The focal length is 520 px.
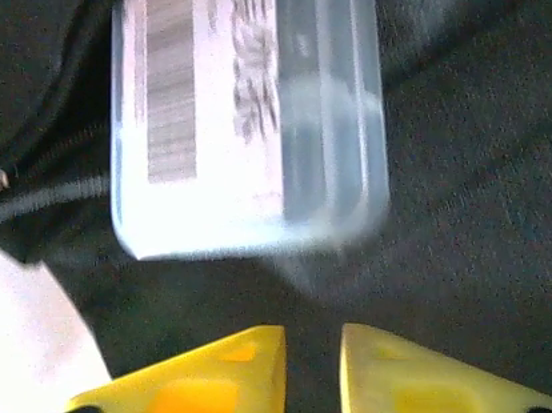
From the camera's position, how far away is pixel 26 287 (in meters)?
0.258

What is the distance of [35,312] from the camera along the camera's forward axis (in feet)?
0.851

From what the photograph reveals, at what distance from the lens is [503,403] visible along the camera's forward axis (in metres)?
0.066

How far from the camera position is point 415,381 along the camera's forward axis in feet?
0.237

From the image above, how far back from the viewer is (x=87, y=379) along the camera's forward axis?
10.04 inches

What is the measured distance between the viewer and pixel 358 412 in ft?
0.216

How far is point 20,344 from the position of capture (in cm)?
27.0

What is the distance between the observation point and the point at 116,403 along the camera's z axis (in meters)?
0.069
